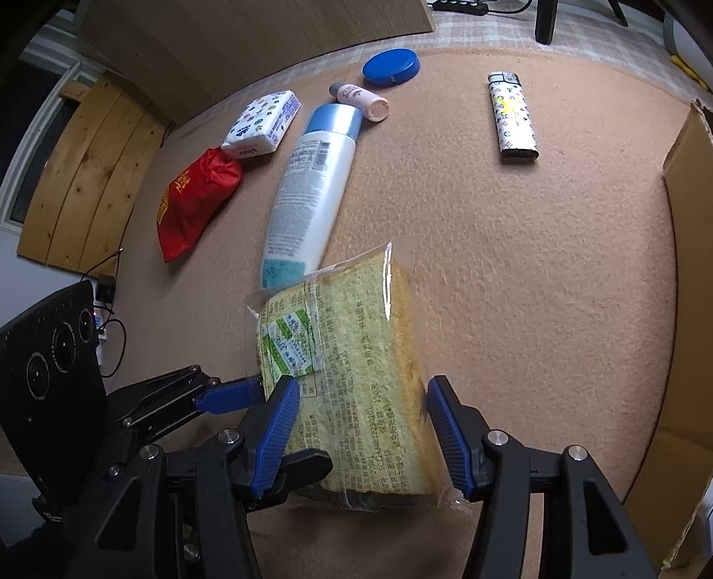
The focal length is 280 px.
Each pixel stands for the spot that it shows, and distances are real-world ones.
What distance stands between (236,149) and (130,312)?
1.063ft

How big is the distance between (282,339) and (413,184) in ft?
0.383

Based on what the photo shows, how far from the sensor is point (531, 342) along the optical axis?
114 millimetres

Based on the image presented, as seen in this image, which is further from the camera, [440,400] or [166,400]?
[166,400]

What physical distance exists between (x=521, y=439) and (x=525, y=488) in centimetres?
7.1

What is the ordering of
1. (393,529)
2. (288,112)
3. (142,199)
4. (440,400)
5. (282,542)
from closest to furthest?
1. (440,400)
2. (393,529)
3. (282,542)
4. (288,112)
5. (142,199)

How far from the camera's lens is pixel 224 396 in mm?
144

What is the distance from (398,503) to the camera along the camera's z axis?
0.097 m

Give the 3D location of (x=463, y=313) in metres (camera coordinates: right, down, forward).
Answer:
(0.052, 0.011, 0.133)

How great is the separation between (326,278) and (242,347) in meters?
0.113

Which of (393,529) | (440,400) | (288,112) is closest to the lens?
(440,400)

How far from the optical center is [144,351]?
0.969ft

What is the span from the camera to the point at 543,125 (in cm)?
12.9

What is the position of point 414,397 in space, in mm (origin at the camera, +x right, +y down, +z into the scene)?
(23, 42, 104)

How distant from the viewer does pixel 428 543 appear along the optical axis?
10.6cm

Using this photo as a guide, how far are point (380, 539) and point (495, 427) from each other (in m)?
0.097

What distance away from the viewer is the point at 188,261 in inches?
10.62

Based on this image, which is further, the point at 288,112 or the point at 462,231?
the point at 288,112

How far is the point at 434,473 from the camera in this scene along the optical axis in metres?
0.101

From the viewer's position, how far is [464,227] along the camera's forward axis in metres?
0.142

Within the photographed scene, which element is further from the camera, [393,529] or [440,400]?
[393,529]

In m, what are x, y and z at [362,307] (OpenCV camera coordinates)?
(0.002, 0.007, 0.116)

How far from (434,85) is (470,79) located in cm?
2.9
